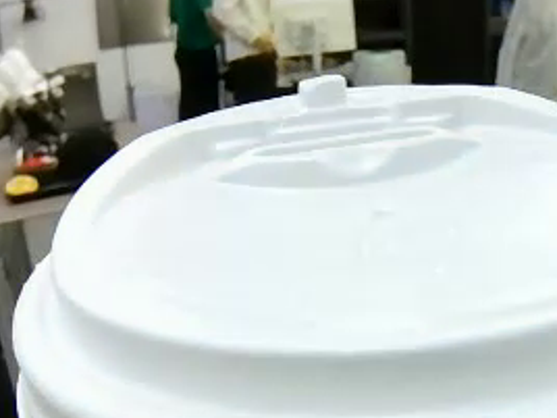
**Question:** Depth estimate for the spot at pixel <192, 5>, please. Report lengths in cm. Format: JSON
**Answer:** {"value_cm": 463.0}

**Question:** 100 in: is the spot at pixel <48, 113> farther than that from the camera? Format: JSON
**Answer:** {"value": false}

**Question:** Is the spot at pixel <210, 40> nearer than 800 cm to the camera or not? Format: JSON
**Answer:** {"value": true}

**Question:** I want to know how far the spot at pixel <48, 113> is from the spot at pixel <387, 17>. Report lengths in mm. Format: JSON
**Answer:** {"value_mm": 5033}

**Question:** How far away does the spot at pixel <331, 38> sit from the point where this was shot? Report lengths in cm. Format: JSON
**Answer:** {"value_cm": 505.7}

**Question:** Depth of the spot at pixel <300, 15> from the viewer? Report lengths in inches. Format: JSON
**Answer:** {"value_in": 195.0}

